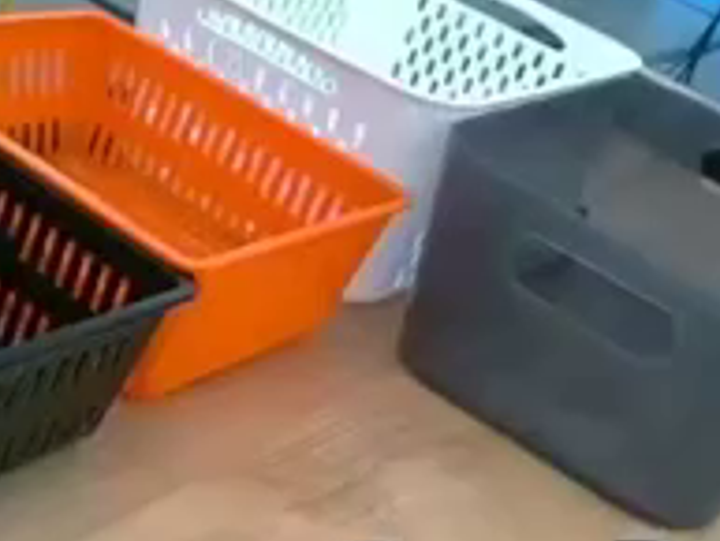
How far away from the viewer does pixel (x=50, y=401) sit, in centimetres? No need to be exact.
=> 29
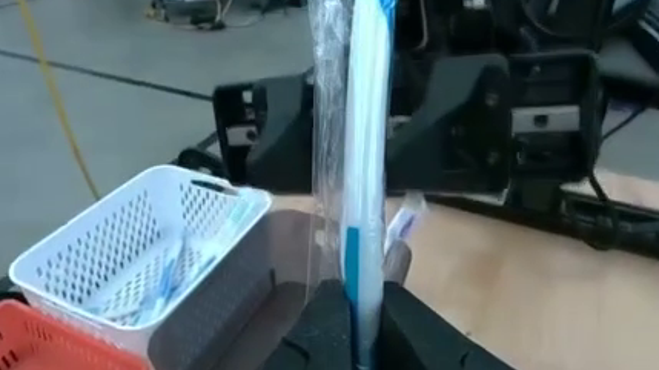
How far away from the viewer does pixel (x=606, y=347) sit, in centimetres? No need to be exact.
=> 43
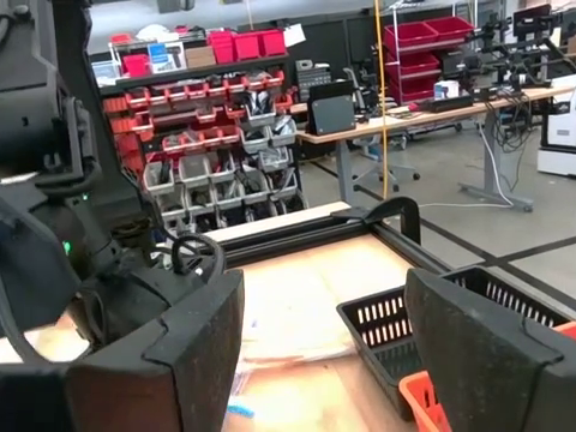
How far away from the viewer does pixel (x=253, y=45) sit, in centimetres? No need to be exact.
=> 206
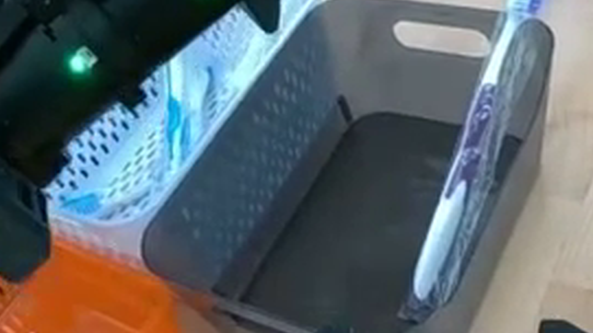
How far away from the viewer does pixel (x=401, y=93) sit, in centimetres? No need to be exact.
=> 42
